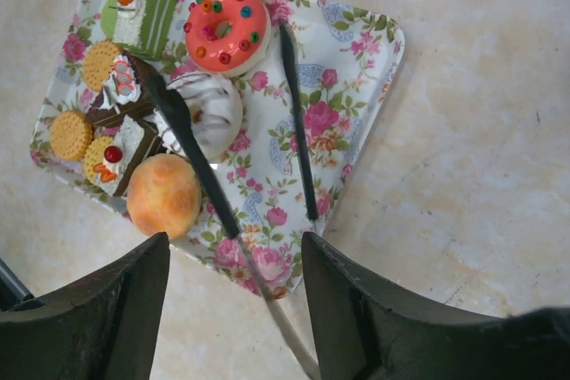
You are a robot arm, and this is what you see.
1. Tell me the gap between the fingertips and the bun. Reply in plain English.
My estimate: 12.3cm.
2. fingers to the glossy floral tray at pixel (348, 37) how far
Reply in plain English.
18.4cm.
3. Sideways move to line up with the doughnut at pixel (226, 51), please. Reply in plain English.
0.9cm to the left, roughly.
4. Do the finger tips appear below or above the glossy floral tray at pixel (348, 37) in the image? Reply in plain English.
In the image, the finger tips are below the glossy floral tray at pixel (348, 37).
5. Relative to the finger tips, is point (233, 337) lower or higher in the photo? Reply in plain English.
In the photo, point (233, 337) appears lower than the finger tips.
